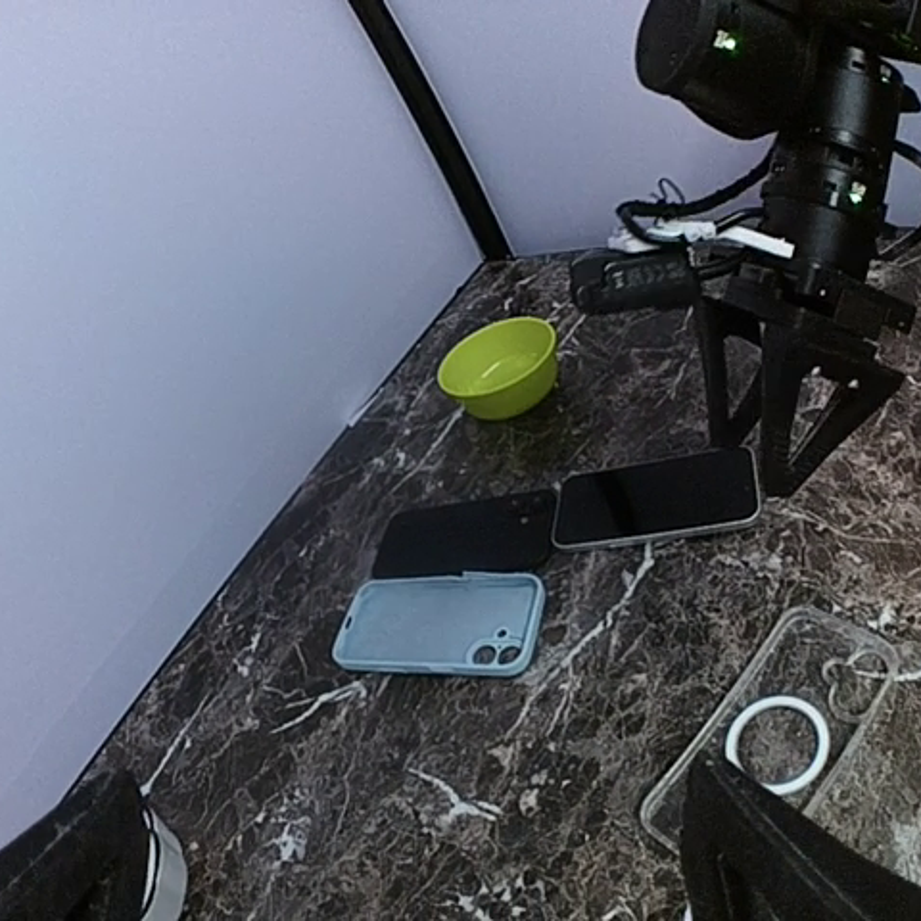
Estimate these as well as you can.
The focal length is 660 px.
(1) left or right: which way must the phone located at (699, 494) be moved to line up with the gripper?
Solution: Left
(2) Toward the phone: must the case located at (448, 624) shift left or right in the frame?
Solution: Right
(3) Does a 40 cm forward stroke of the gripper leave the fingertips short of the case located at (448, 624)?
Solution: No
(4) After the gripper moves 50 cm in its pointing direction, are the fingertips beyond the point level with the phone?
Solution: Yes
